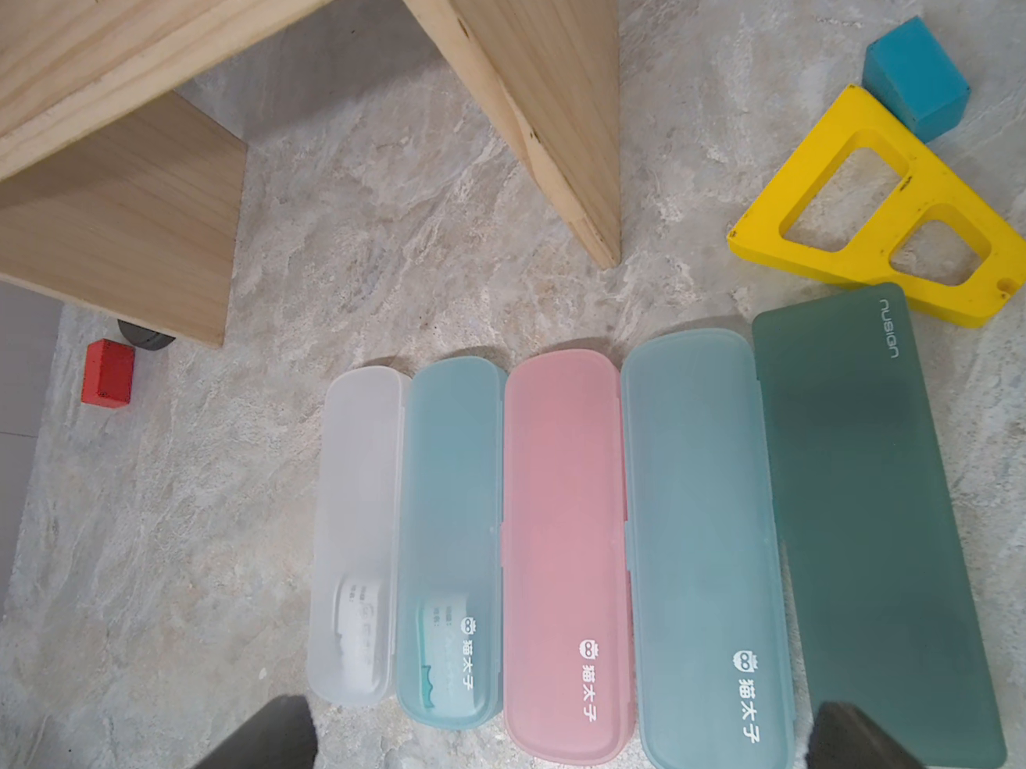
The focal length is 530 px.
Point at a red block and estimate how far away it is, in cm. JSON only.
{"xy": [109, 357], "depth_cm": 53.4}
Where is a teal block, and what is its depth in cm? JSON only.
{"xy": [912, 74], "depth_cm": 26.0}
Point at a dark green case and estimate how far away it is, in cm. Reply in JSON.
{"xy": [891, 640], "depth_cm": 23.1}
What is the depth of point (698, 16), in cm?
34.1
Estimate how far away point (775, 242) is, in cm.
28.7
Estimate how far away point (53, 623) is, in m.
0.541
